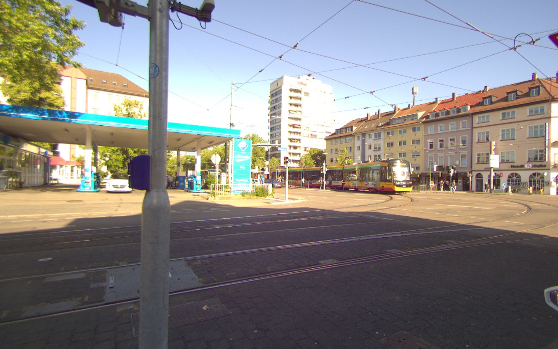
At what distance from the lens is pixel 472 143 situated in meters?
54.6

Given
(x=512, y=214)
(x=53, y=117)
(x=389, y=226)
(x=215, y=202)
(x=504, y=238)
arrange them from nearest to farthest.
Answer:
(x=504, y=238)
(x=389, y=226)
(x=512, y=214)
(x=215, y=202)
(x=53, y=117)

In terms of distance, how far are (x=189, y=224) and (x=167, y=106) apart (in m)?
6.83

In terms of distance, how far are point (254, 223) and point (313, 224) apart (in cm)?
171

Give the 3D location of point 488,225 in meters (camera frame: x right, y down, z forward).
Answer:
(6.15, 1.41, 8.50)

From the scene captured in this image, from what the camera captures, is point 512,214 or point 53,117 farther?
point 53,117

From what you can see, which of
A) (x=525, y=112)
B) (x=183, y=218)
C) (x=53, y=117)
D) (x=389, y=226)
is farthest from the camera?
(x=525, y=112)

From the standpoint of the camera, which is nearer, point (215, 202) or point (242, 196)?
point (215, 202)

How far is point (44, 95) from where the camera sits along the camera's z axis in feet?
142

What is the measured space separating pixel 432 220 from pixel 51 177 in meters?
44.8

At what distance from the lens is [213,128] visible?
23121mm

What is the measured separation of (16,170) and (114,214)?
1776 centimetres

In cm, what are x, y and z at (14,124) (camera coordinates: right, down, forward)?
(-1917, -364, 2059)

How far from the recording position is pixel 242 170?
65.3 ft

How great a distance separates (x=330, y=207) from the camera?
12970 millimetres

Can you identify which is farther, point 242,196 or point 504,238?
point 242,196

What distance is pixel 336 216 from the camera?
10.0m

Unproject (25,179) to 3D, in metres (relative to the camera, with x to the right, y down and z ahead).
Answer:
(-24.83, 0.22, 27.78)

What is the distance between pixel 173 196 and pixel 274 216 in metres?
10.9

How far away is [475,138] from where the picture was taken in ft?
179

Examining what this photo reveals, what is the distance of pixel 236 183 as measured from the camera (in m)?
19.7

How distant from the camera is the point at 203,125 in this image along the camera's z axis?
22706 millimetres

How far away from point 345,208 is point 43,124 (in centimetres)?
2206
